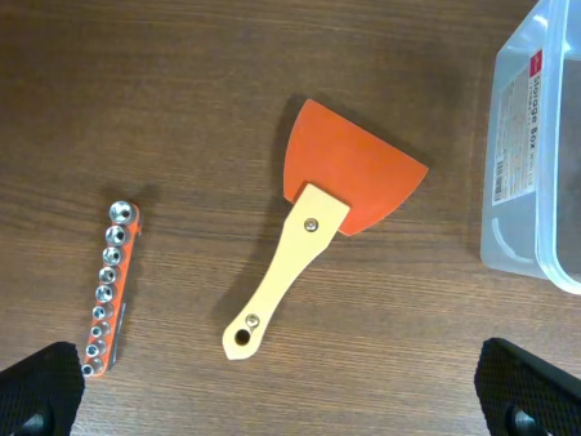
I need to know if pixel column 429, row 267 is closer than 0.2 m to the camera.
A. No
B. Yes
A
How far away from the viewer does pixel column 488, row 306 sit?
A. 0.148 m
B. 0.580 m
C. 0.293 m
C
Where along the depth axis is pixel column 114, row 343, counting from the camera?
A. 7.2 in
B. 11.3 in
B
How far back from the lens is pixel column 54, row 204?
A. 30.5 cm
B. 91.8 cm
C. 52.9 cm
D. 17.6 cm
A
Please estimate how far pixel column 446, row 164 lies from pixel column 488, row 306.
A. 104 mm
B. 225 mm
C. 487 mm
A
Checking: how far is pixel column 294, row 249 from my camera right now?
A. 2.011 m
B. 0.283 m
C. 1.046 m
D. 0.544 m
B
